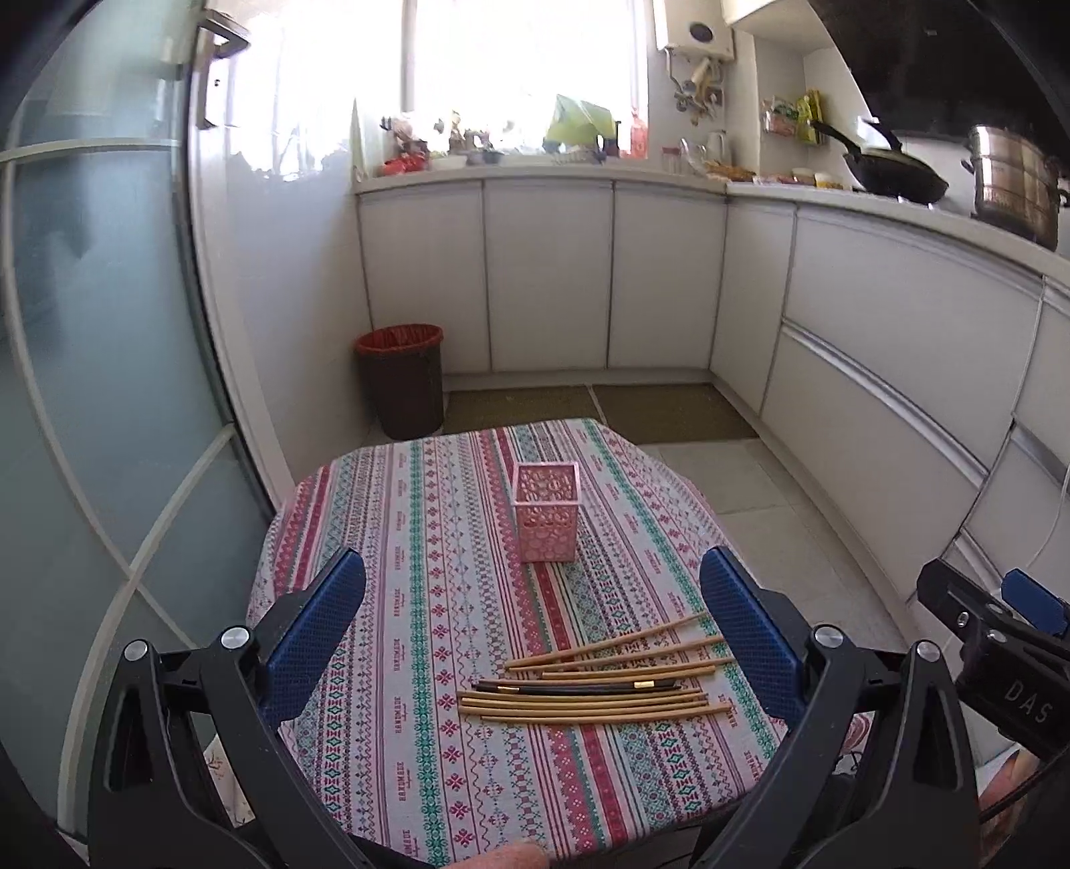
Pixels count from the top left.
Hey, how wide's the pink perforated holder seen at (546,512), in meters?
0.069 meters

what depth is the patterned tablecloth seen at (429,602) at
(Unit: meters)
0.438 meters

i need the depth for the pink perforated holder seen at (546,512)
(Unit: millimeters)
442 millimeters

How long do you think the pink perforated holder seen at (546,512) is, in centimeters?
12.1 centimeters

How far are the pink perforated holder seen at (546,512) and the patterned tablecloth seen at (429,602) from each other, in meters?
0.173 meters

